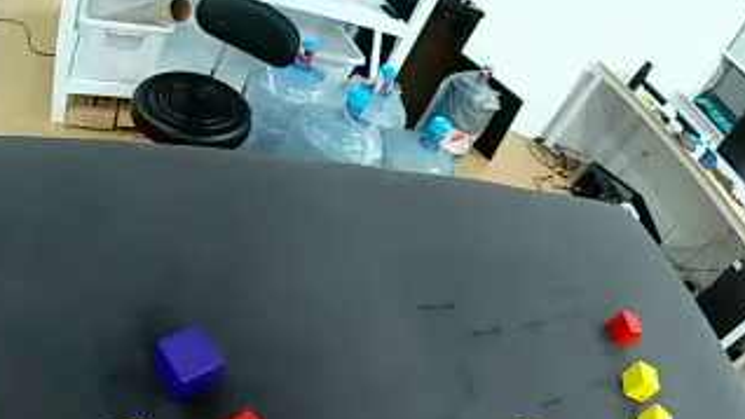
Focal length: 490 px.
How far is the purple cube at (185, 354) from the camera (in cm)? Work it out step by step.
True size ≈ 3.5 cm
Edges: (177, 334), (201, 390)
Apparent size = √((201 - 177)² + (390 - 334)²) = 61 px
Distance = focal length × true size / apparent size = 490 × 3.5 / 61 = 28.1 cm
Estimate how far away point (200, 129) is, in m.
1.10
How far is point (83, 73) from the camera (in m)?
1.35
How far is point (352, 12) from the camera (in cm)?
147.8
